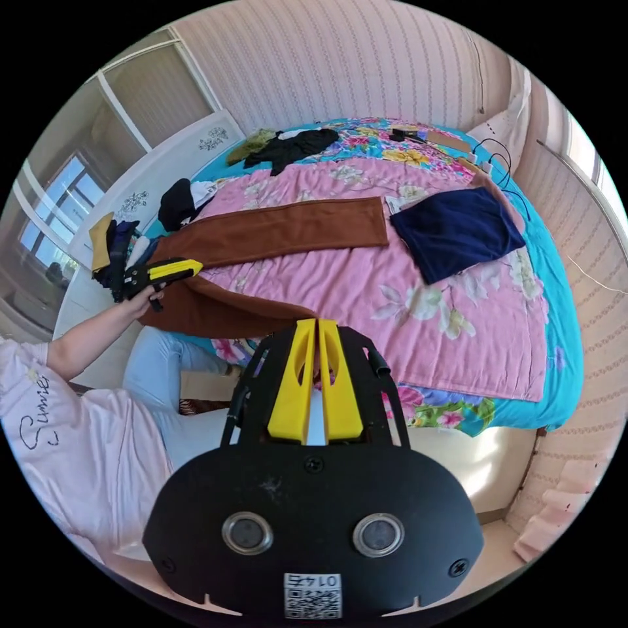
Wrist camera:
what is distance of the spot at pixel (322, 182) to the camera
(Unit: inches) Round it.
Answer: About 23 inches
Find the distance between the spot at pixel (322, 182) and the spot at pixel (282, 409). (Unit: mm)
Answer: About 778 millimetres
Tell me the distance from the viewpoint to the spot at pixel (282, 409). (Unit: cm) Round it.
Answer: About 7 centimetres
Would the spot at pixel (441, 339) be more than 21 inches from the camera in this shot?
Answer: No
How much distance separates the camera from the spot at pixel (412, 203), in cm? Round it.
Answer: About 45 centimetres
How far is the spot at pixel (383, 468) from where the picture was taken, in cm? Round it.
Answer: About 4 centimetres
